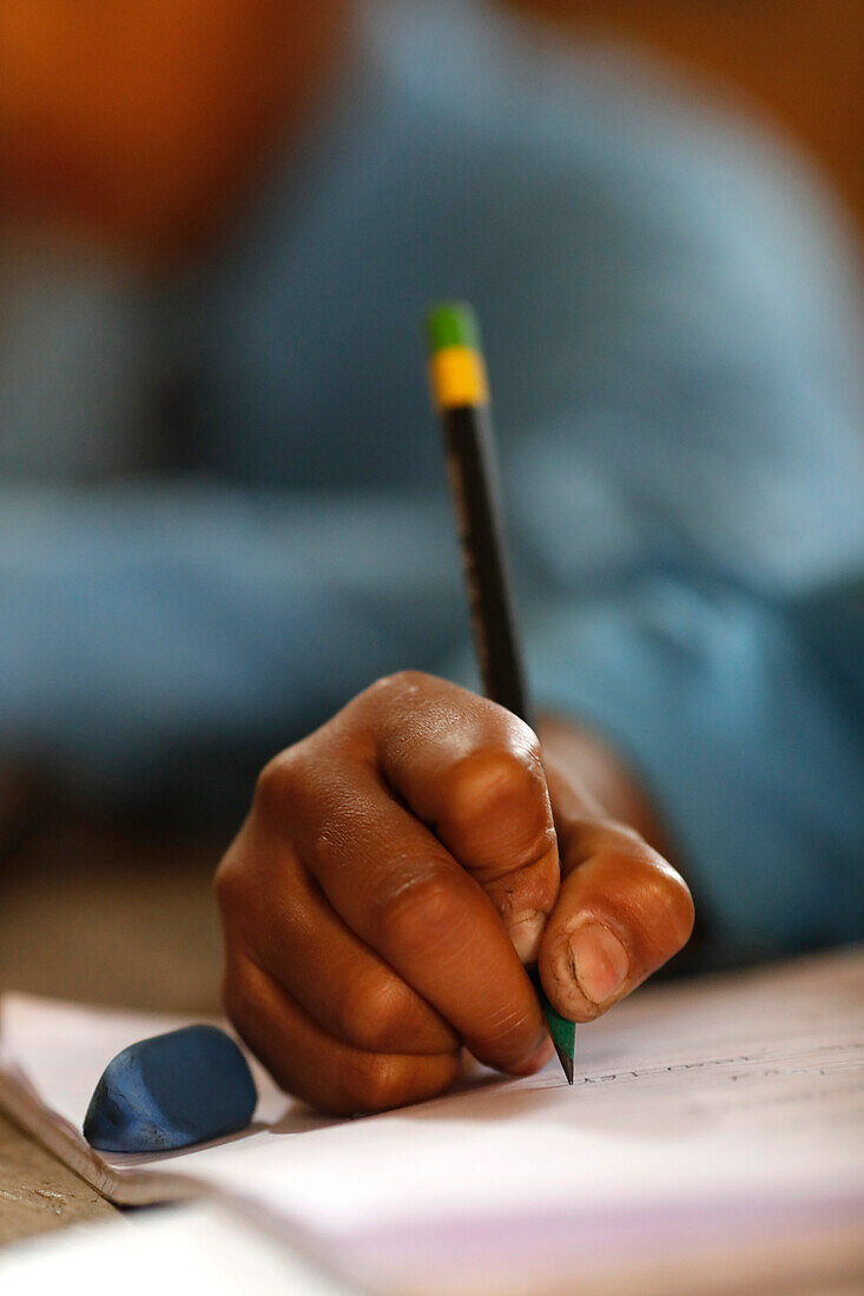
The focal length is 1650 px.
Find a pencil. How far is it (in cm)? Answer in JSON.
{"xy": [486, 535], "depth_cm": 28.3}
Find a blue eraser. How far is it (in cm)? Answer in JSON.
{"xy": [171, 1092], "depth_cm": 23.4}
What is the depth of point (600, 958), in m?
0.222
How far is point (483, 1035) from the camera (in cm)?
22.6
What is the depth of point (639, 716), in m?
0.387
